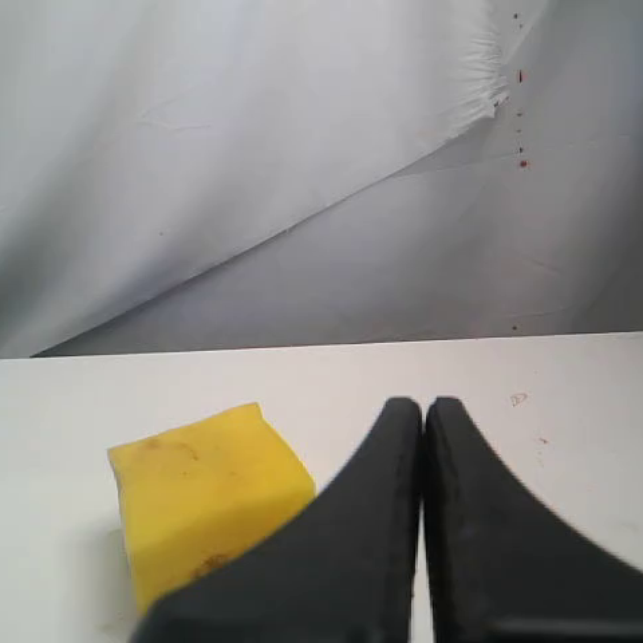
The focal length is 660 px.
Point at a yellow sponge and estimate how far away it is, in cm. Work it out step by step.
Location: (206, 504)
Endpoints: (125, 532), (280, 437)
Size in the image = sqrt((280 - 125)**2 + (532 - 437)**2) = 182 px
Real size ~ 10.7 cm
Distance = focal length * real size / size in the image = 660 * 10.7 / 182 = 38.8 cm
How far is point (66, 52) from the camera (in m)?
0.782
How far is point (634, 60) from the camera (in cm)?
77.9
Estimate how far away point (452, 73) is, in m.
0.785
